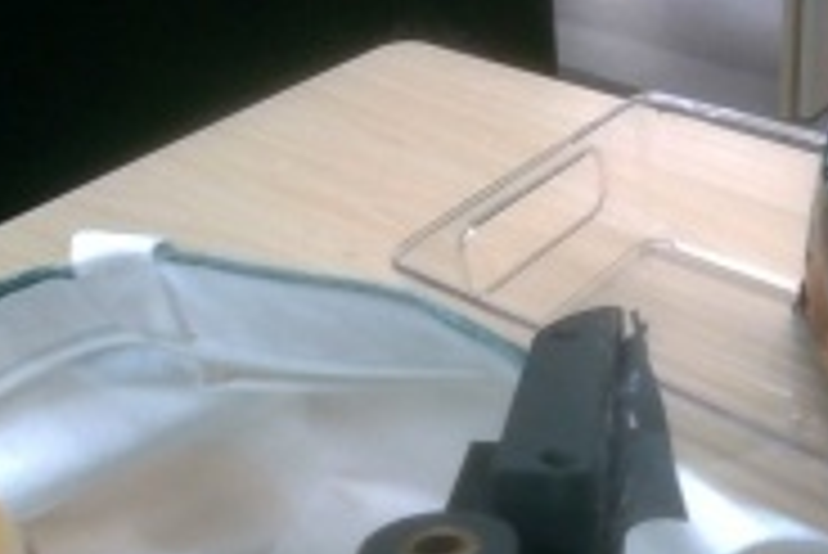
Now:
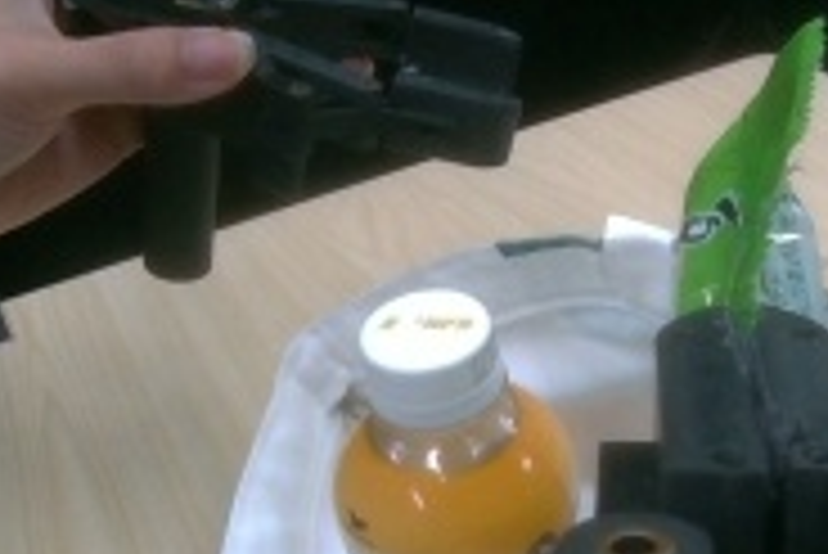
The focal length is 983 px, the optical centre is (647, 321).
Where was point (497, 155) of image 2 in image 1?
out of view
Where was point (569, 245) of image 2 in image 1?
[40, 280]
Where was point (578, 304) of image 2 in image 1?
[88, 348]
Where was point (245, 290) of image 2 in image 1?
out of view
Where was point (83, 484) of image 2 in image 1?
out of view
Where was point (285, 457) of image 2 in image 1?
out of view
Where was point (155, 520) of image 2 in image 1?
out of view
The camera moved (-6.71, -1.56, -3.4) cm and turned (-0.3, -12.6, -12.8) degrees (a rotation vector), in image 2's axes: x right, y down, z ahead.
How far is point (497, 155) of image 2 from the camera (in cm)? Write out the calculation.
Same point in image 1: out of view, so can't triangulate
Estimated depth ≈ 31.8 cm
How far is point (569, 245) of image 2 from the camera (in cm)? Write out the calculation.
Same point in image 1: (40, 280)
Lens distortion: small
Without the rotation = (40, 280) rotated by (0.3, 12.6, 12.8) degrees = (326, 181)
Disparity in x = 326 - 569 = -243 px
Pixels from centre = 326 - 647 = -321 px
Depth = (focal length * move right - pixels from centre * move ahead) / disparity = (983 * (-6.71) - (-321) * (-3.4)) / (-243) = (-6595.93 - 1091.4) / (-243) = -7687.33 / (-243) = 31.6 cm
